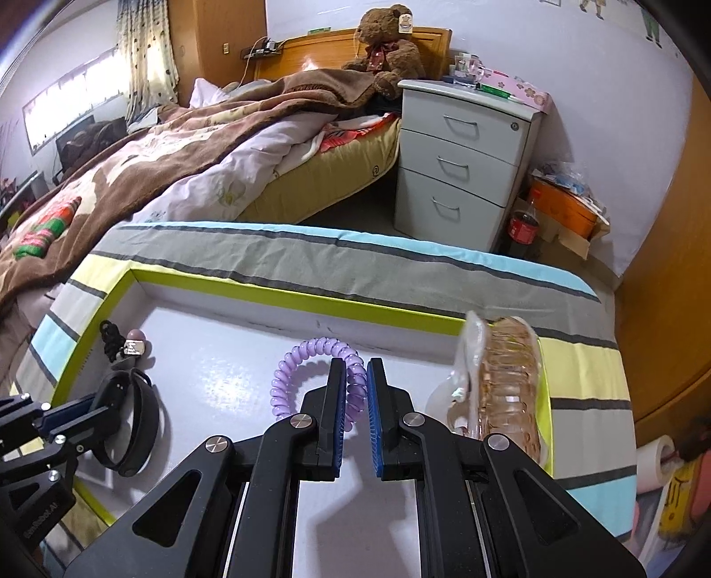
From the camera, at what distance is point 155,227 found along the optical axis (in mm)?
249

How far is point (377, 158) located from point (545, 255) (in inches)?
27.96

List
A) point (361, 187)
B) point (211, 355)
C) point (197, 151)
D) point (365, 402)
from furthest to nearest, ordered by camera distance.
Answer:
point (361, 187)
point (197, 151)
point (211, 355)
point (365, 402)

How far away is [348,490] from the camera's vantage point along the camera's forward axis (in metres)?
0.10

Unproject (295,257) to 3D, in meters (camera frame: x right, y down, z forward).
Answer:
(-0.044, -0.031, 0.205)

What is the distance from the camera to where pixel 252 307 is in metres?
0.15

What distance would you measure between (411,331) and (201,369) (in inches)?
4.88

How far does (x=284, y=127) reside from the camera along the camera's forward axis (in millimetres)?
572

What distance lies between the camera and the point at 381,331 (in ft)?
0.47

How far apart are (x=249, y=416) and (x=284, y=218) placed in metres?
0.60

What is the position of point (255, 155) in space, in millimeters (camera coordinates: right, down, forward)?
(-208, -305, 499)

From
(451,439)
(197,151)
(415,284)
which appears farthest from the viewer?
(197,151)

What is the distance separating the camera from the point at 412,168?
81.5cm

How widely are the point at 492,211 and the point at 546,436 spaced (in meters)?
0.80

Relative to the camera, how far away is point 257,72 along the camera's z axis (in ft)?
4.59

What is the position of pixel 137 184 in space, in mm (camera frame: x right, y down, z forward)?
(-490, -260, 438)

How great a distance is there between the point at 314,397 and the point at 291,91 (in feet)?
3.50

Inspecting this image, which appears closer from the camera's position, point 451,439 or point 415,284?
point 451,439

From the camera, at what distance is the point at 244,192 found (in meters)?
0.50

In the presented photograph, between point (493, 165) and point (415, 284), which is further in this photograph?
point (493, 165)

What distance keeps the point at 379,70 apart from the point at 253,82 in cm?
113.0

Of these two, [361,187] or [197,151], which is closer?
[197,151]

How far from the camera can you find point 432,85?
1.932 ft
